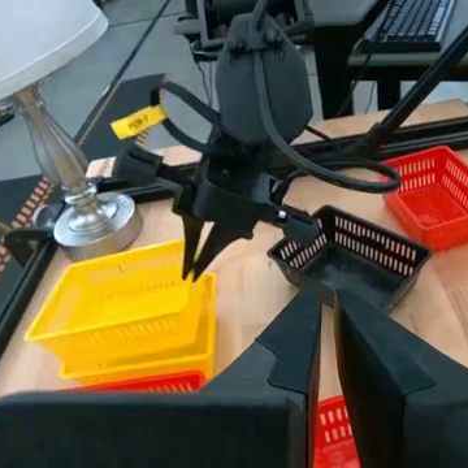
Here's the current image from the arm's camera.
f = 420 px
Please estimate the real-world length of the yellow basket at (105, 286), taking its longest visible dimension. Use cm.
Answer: 17.6 centimeters
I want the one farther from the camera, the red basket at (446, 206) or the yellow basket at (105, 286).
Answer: The red basket
